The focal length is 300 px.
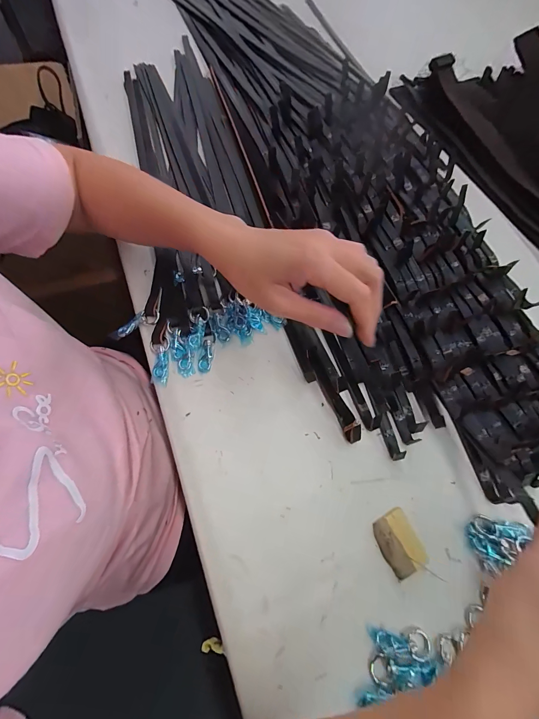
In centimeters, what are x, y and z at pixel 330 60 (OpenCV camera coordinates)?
(10.5, -51.2, 52.0)

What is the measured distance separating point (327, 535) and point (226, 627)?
0.395 feet

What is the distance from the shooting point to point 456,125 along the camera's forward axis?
0.489 m

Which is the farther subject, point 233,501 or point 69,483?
point 233,501

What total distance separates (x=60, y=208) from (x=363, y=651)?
1.642ft

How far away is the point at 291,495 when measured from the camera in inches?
12.38

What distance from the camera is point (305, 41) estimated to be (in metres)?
0.547

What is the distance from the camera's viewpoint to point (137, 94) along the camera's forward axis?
49.9 cm

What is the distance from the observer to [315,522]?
30.8 centimetres

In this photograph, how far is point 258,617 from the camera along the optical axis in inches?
10.90

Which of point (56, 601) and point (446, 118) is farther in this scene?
point (446, 118)

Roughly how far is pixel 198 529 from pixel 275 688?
0.470 feet

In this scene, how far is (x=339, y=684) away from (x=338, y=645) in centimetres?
2.5

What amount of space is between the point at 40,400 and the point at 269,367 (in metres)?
0.221

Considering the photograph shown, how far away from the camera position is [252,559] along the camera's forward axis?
11.36 inches

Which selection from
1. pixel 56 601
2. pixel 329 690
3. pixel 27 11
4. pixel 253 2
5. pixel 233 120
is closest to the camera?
pixel 56 601

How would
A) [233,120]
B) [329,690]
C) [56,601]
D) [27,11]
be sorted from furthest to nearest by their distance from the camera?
1. [27,11]
2. [233,120]
3. [329,690]
4. [56,601]

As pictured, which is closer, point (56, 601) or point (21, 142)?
point (56, 601)

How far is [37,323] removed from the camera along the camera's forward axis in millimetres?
277

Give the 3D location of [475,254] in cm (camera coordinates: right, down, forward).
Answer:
(27.8, -14.2, 41.0)

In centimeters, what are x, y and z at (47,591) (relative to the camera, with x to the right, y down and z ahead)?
(-14.3, 14.9, 19.5)

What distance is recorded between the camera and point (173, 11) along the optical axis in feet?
1.983

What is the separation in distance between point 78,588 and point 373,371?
0.342 m
